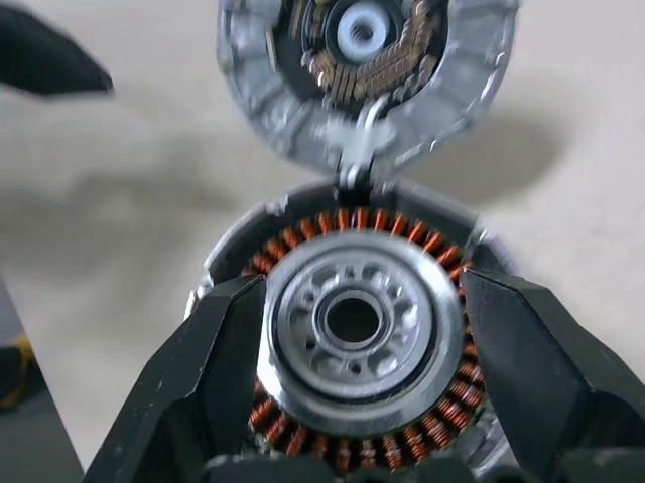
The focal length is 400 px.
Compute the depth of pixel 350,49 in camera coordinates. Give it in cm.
Pixel 350,49 sits 12.7 cm from the camera.
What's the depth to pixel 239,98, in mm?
The estimated depth of pixel 239,98 from the camera is 128 mm.
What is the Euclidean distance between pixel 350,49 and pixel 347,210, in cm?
Going straight from pixel 350,49 to pixel 347,210 covers 5.2 cm.
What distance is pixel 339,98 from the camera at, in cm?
The depth of pixel 339,98 is 12.8 cm.
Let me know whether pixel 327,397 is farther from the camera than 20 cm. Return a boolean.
False
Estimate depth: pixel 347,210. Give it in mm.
From the lens, pixel 347,210 is about 129 mm away.
